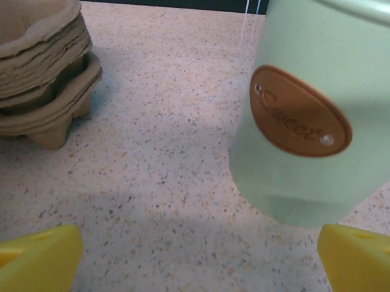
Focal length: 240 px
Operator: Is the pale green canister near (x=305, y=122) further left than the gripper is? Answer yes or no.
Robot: No
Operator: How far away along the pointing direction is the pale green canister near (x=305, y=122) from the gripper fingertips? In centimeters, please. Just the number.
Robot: 3.3
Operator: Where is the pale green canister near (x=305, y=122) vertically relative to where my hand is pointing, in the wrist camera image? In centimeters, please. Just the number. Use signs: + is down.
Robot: -3.6
